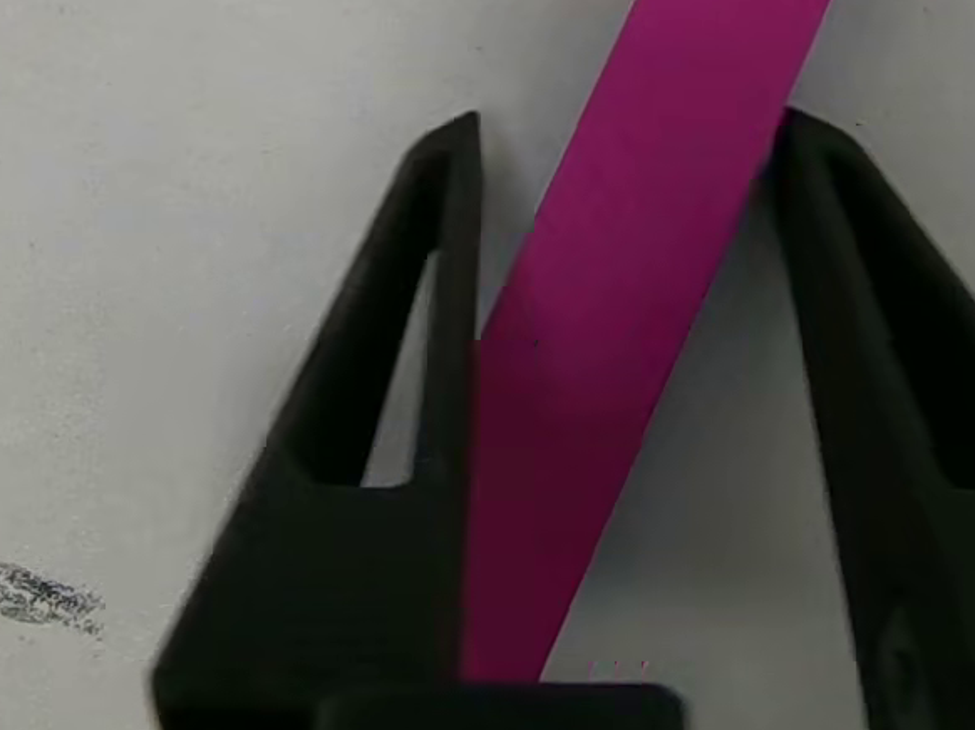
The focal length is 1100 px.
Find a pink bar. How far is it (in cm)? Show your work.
Pixel: (672, 139)
Endpoints: (554, 177), (723, 251)
Size in the image = sqrt((723 - 554)^2 + (251 - 177)^2) = 184 px
Real size: about 2.0 cm
Depth = focal length * real size / size in the image = 1100 * 2.0 / 184 = 12.0 cm
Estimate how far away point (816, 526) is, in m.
0.119
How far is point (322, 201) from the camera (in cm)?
12.8
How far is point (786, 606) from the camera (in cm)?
11.8
